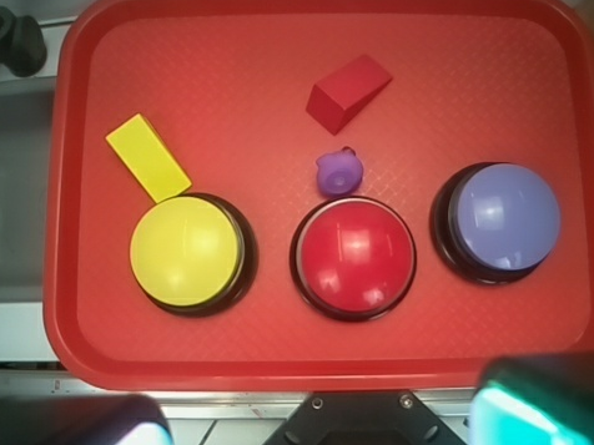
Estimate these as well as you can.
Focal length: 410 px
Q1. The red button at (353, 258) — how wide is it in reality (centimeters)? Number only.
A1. 7.9

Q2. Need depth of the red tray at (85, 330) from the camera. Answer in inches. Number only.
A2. 11.3

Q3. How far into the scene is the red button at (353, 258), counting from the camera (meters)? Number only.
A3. 0.261

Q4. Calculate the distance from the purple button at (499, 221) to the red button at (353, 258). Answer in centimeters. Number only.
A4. 9.8

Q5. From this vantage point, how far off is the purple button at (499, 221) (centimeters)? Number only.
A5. 26.4

